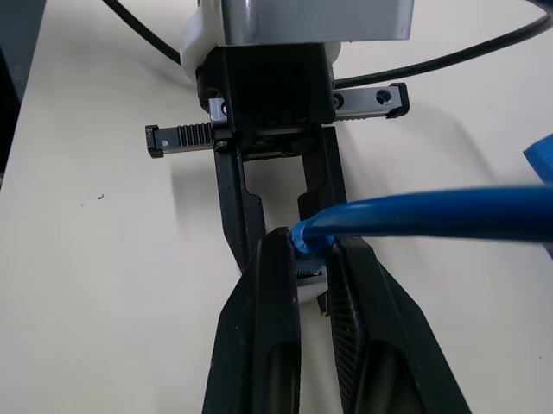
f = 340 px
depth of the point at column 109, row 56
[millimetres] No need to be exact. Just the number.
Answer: 207
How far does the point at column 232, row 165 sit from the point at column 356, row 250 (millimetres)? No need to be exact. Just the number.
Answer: 64
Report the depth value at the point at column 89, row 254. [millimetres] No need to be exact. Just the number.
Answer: 153
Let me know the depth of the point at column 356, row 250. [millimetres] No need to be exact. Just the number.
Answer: 77
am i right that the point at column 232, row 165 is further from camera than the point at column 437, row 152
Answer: nope
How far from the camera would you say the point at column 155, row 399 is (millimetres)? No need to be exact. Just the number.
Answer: 129
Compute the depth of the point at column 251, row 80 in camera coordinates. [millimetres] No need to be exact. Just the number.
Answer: 115
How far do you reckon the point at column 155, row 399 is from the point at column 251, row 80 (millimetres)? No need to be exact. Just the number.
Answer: 124
